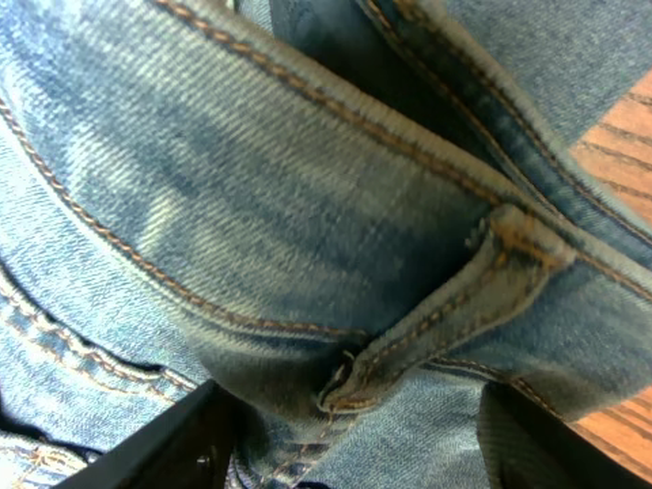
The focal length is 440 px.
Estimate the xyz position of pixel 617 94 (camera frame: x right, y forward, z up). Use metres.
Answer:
(0.075, 0.108, 0.039)

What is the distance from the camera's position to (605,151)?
4.40 inches

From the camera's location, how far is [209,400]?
3.31 inches

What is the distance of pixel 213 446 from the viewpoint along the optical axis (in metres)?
0.09

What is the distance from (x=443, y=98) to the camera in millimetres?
92

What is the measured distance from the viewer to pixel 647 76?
0.10 m

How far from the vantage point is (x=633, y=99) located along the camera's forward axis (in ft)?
0.35

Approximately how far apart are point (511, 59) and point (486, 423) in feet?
0.28

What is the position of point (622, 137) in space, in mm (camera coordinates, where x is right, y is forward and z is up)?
(78, 110, 28)

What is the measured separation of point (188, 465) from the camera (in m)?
0.07

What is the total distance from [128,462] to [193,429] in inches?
0.59

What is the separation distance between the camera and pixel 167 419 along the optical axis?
0.244 ft

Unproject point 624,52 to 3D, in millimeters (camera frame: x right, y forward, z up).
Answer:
(74, 103, 48)

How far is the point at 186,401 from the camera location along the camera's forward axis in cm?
8.1
